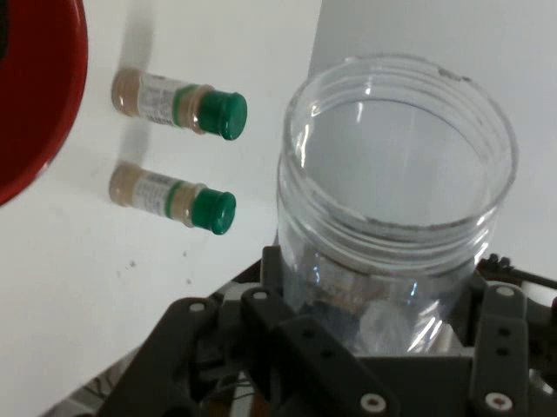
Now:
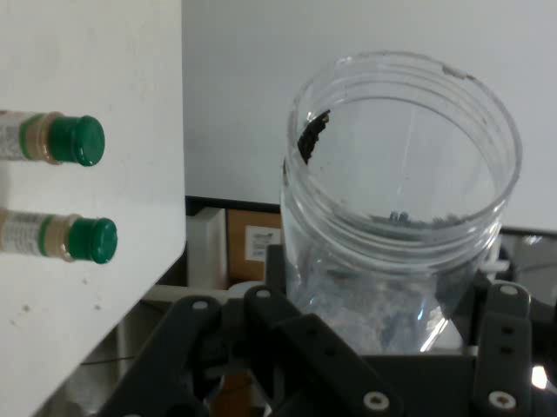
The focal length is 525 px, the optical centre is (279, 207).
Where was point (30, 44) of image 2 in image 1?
[191, 22]
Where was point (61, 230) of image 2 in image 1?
[188, 196]
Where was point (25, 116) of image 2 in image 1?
[181, 84]
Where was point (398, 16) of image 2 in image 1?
[532, 58]
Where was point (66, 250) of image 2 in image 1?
[189, 216]
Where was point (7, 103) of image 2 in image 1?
[161, 72]
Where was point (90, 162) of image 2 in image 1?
[231, 137]
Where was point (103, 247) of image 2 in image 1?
[222, 219]
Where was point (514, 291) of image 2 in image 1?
on the gripper
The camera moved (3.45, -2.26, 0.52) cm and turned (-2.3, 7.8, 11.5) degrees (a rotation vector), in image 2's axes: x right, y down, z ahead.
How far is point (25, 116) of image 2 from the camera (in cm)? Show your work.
Match in image 1: (181, 84)
Lens distortion: small
Without the rotation = (181, 84) rotated by (2.3, -7.8, -11.5) degrees = (77, 87)
Shift in x = 77 − 25 = 52 px
Pixels from centre = 77 − 279 = -202 px
Depth = (focal length × move right − pixels from centre × move ahead) / shift = (525 × 3.45 − (-202) × 0.52) / 52 = (1811.25 − (-105.04)) / 52 = 1916.29 / 52 = 36.9 cm
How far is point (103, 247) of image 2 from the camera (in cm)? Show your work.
Match in image 1: (222, 219)
Lens distortion: small
Without the rotation = (222, 219) rotated by (2.3, -7.8, -11.5) degrees = (150, 217)
Shift in x = 150 − 103 = 47 px
Pixels from centre = 150 − 279 = -129 px
Depth = (focal length × move right − pixels from centre × move ahead) / shift = (525 × 3.45 − (-129) × 0.52) / 47 = (1811.25 − (-67.08)) / 47 = 1878.33 / 47 = 40.0 cm
